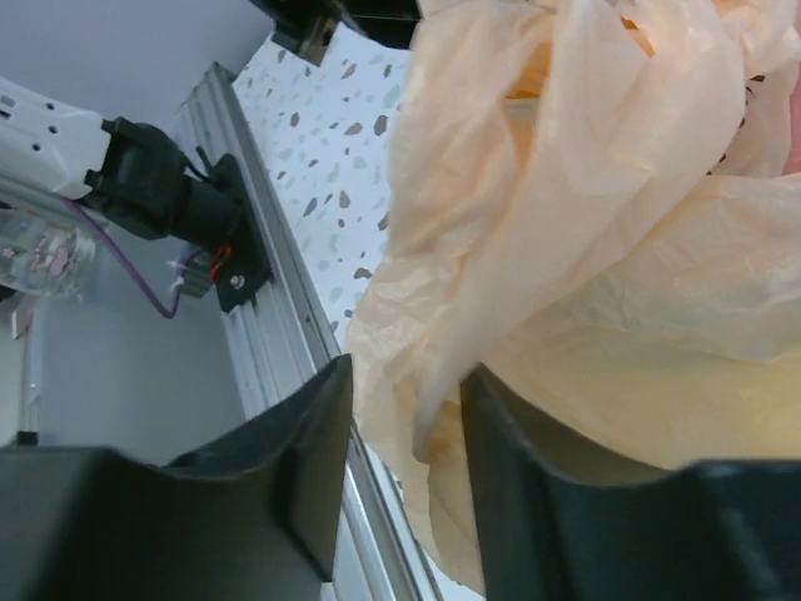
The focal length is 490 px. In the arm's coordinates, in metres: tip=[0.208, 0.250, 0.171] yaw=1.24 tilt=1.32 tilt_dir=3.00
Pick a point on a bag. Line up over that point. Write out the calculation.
Bag: at (557, 231)
Spot straight below the gripper: (405, 367)
Offset right in the image ≈ 0.054 m
Offset up in the image ≈ 0.026 m
Image right, in the arm's axes = (cos(yaw), sin(yaw)) = (cos(1.24), sin(1.24)) = (0.325, 0.946)
Image up, in the arm's axes = (-sin(yaw), cos(yaw)) = (-0.946, 0.325)
Move = offset right · image right + offset up · image up = 0.054 · (0.325, 0.946) + 0.026 · (-0.946, 0.325) = (-0.007, 0.060) m
Goal = tip + move = (0.208, 0.250) + (-0.007, 0.060) = (0.201, 0.310) m
Length of the move = √((-0.007)² + 0.060²) = 0.060 m
Lined up to begin with (within 0.02 m)? 0.060 ≥ 0.02, so no
